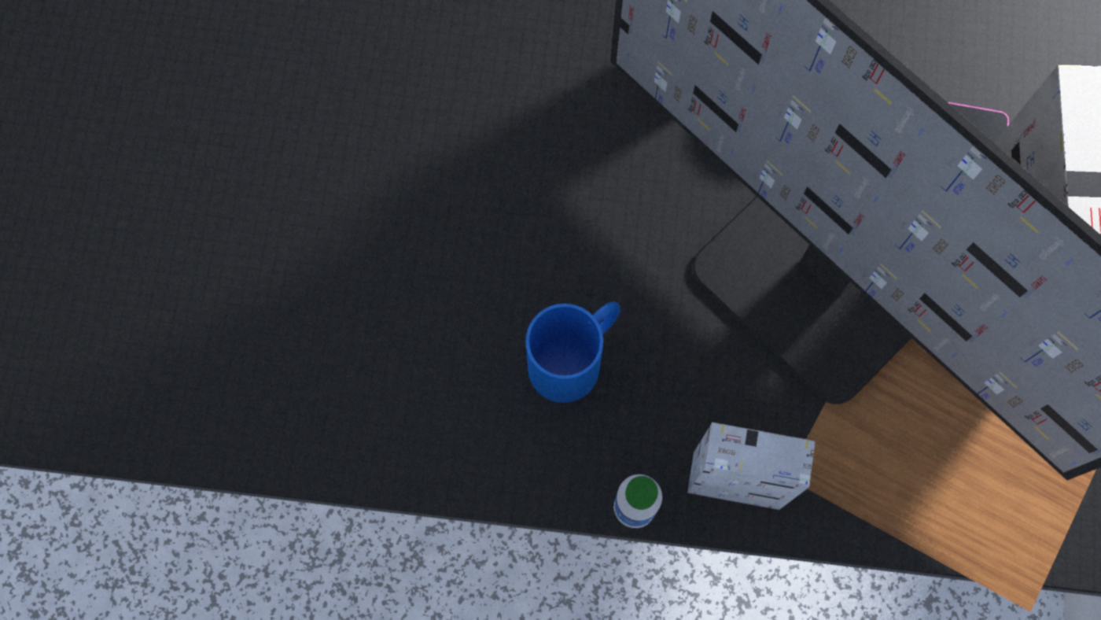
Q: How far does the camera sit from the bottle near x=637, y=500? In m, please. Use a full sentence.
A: The distance between the lens and the bottle near x=637, y=500 is 1.23m.
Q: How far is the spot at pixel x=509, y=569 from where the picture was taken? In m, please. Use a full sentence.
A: The distance from the camera to the spot at pixel x=509, y=569 is 2.14m.
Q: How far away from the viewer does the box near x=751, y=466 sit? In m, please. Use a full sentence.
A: The depth of the box near x=751, y=466 is 1.18m.
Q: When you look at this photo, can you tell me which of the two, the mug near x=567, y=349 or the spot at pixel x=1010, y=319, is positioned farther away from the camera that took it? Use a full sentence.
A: Of the pair the mug near x=567, y=349 and the spot at pixel x=1010, y=319, the one farther out is the mug near x=567, y=349.
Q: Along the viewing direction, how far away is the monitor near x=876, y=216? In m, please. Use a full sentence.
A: The depth of the monitor near x=876, y=216 is 1.15m.
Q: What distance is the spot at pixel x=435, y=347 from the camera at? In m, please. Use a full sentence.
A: The image puts the spot at pixel x=435, y=347 at a depth of 1.38m.
